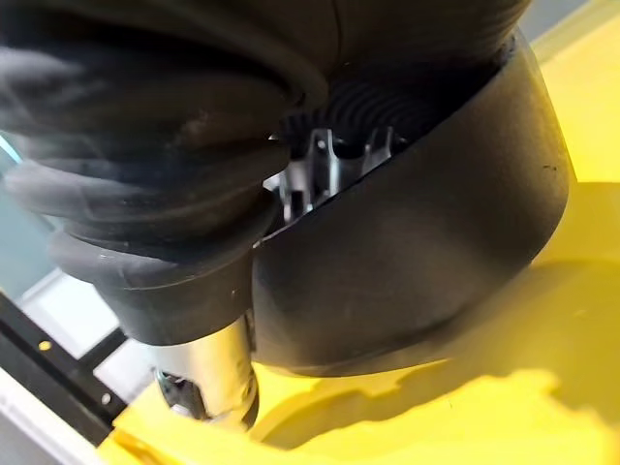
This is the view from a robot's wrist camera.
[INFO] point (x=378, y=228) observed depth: 0.09 m
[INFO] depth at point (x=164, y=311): 0.06 m
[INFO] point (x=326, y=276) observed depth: 0.10 m
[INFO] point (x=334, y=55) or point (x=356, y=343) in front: point (x=334, y=55)
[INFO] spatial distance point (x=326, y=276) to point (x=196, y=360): 0.05 m
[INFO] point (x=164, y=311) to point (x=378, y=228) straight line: 0.06 m
